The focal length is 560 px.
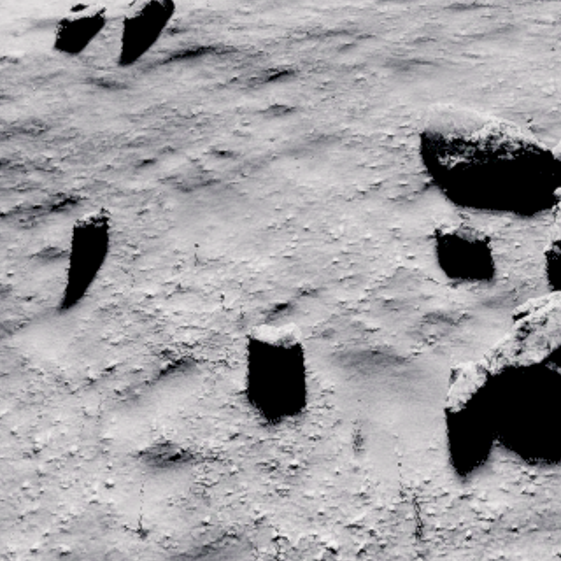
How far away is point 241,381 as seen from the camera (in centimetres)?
665

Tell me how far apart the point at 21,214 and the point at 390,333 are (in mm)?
6544

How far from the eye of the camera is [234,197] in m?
8.61

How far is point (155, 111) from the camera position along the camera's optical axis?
34.5 feet

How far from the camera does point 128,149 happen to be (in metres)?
10.1

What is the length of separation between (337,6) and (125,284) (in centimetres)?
723

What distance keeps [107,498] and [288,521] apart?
198 cm

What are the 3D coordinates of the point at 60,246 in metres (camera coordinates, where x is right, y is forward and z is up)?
(-3.16, 9.16, 0.53)

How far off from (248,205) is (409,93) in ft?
11.0

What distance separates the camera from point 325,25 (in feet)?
36.0

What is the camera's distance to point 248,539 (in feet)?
18.4

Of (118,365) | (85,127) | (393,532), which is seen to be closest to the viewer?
(393,532)

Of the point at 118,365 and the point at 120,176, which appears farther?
the point at 120,176

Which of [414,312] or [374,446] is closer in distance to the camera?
[374,446]

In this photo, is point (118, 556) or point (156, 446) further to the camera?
point (156, 446)

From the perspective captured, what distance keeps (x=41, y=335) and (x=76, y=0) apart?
9.88 m

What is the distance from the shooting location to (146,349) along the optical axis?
735cm

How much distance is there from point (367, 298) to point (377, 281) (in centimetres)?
28

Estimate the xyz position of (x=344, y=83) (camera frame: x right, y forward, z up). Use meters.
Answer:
(1.17, 9.65, 3.44)

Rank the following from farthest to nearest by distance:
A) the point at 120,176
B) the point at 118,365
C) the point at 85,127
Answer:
1. the point at 85,127
2. the point at 120,176
3. the point at 118,365

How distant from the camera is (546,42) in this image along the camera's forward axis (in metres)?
9.00

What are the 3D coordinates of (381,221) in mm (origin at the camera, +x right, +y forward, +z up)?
(1407, 7464, 802)

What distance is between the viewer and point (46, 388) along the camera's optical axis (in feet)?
24.6
